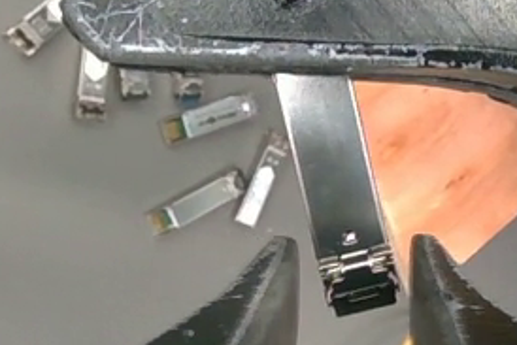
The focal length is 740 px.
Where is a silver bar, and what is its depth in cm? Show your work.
Pixel: (189, 206)
Endpoints: (151, 226), (242, 180)
Size in pixels = sqrt((242 - 151)^2 + (226 - 180)^2) = 102 px
Actual size: about 5.7 cm
Distance from the camera = focal length * actual size / size in pixels = 740 * 5.7 / 102 = 41.4 cm
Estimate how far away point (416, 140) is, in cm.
50.0
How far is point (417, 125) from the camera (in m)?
0.50
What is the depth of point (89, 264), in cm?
37.8
